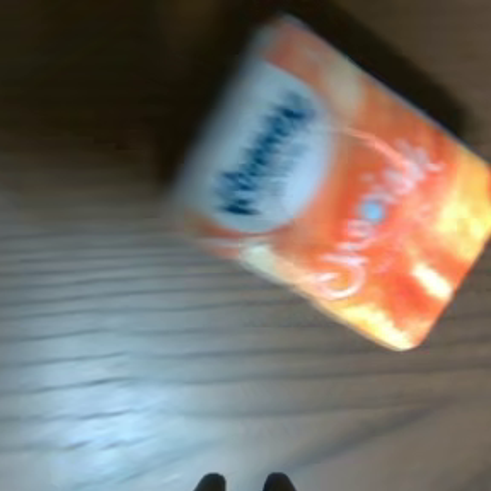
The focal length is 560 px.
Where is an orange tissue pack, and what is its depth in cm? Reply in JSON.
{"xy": [331, 193], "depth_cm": 12.4}
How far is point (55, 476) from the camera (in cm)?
16.6
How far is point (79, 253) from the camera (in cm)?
14.5
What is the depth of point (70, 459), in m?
0.165
